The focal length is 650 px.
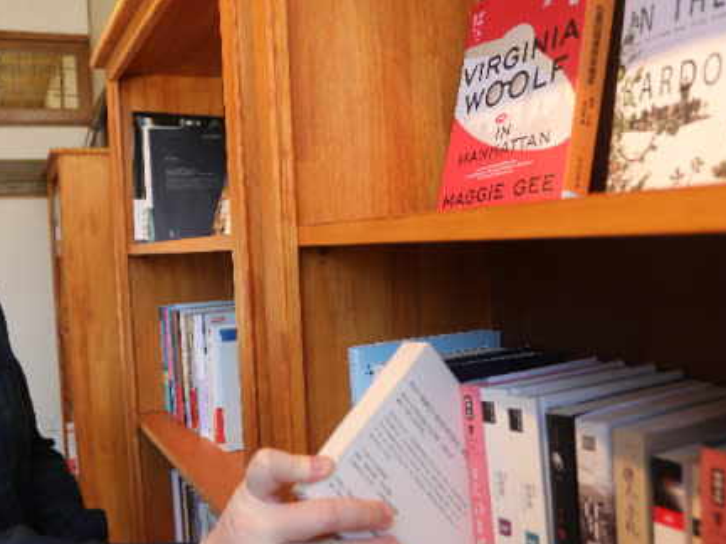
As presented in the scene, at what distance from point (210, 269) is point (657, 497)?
52.2 inches

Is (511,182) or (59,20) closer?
(511,182)

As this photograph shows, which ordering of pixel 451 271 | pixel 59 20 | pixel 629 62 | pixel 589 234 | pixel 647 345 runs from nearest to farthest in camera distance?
pixel 589 234
pixel 629 62
pixel 647 345
pixel 451 271
pixel 59 20

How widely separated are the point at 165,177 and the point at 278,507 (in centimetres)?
117

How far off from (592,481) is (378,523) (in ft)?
0.54

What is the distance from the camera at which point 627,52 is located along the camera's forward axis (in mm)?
623

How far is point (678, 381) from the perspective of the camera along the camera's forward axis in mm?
670

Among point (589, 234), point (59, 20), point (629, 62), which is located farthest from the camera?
point (59, 20)

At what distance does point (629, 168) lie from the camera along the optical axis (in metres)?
0.60

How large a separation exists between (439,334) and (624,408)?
38 centimetres

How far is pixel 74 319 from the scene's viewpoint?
2664 mm

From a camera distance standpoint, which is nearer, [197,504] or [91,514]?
[91,514]

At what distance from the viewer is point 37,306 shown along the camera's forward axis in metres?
4.32

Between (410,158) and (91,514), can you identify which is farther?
(91,514)

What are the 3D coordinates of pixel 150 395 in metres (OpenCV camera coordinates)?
(-0.55, 0.32, 1.61)

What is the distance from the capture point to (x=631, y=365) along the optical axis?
2.55 feet

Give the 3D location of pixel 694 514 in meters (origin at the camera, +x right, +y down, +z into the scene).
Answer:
(0.21, 0.16, 0.47)

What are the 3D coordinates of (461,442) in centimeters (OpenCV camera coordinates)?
(9, 16, 63)

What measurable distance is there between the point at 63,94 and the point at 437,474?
465cm

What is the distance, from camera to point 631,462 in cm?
50

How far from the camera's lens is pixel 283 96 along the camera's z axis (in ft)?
2.45

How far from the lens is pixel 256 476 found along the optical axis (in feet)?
1.52

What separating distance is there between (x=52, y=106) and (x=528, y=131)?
4.53 metres
